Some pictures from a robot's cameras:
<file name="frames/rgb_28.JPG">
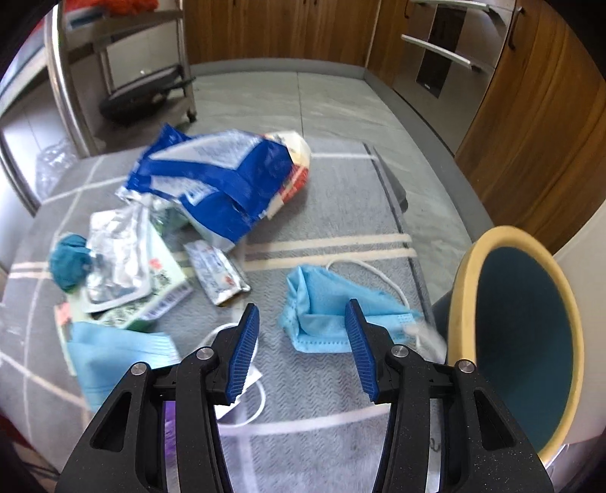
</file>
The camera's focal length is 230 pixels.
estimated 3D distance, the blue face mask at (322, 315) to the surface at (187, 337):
9.1 cm
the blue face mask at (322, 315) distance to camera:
12.0 cm
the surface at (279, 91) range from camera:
92.4 cm
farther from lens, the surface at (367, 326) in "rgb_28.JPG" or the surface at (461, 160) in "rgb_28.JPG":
The surface at (461, 160) in "rgb_28.JPG"
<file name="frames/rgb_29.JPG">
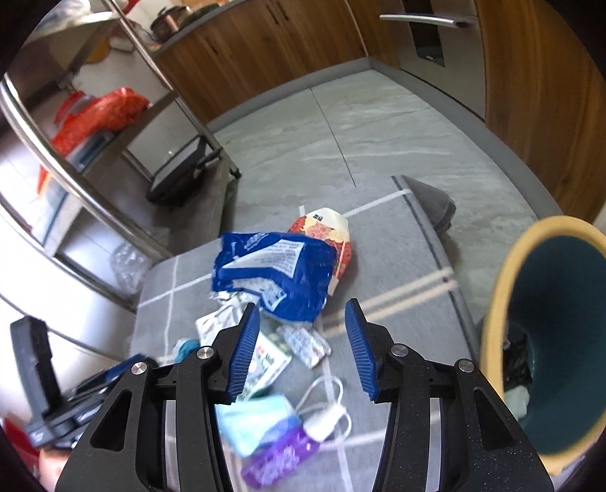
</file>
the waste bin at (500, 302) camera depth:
13.5 cm
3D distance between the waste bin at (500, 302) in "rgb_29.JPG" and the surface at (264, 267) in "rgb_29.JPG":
22.4 cm
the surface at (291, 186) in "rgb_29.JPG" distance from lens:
73.8 cm
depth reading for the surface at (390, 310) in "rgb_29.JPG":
20.7 cm
